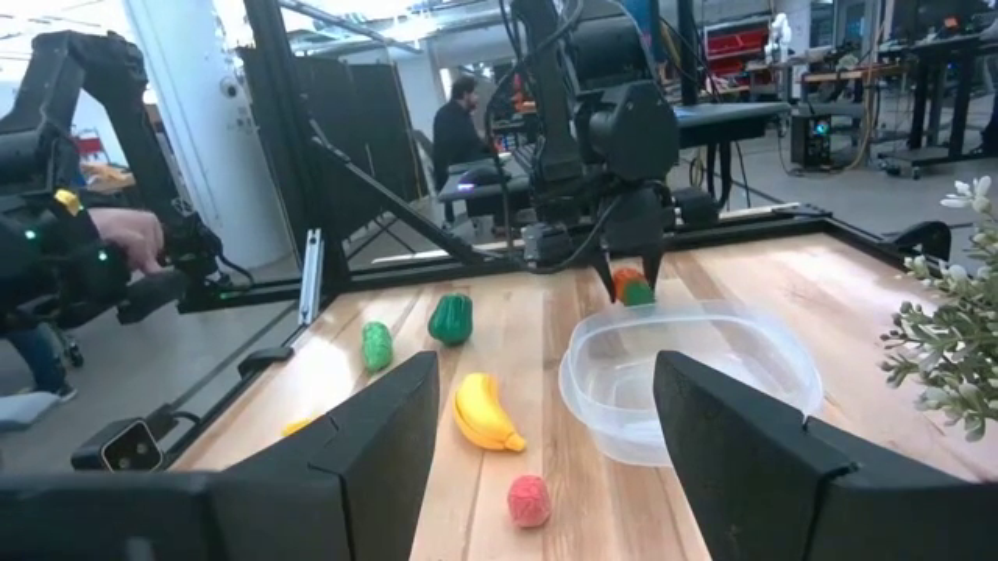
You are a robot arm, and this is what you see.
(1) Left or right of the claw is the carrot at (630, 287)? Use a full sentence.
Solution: To reach the carrot at (630, 287), the hand has to go right.
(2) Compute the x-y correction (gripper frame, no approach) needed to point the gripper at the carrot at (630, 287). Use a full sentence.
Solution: The sideways and vertical offset from the gripper's axis to the carrot at (630, 287) is 12.6 cm to the right and 13.7 cm down.
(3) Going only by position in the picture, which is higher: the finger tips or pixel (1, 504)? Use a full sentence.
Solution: In the picture, the finger tips appear higher than pixel (1, 504).
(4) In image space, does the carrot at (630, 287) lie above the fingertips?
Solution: Yes.
